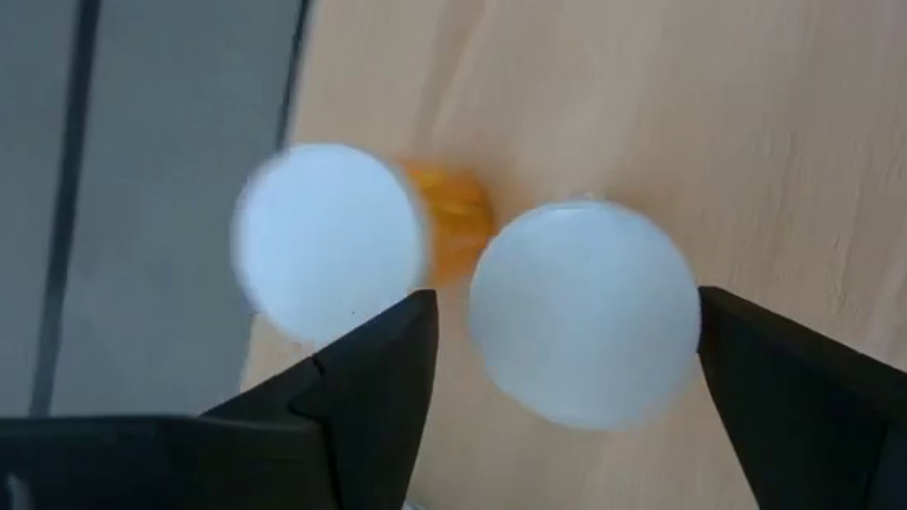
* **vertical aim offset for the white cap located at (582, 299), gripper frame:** 1.1 centimeters up.
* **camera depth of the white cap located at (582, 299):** 9.3 centimeters.
